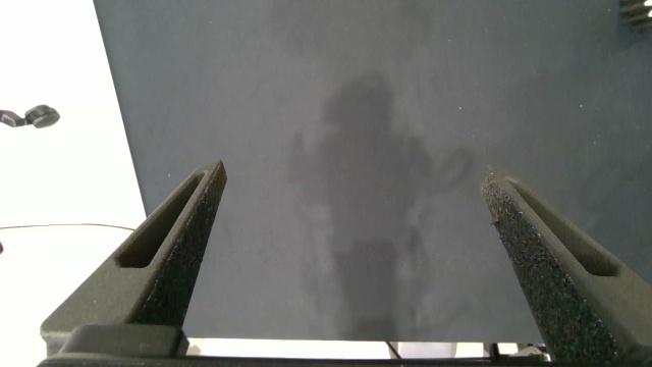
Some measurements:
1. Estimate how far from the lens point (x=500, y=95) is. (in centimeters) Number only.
28.6
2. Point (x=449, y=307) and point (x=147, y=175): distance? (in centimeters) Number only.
34.5
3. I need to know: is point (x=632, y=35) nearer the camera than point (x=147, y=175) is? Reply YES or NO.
YES
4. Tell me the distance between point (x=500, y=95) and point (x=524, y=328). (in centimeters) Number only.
24.4
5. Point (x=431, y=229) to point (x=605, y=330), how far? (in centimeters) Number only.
26.5
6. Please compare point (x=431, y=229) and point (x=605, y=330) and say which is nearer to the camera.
point (x=605, y=330)
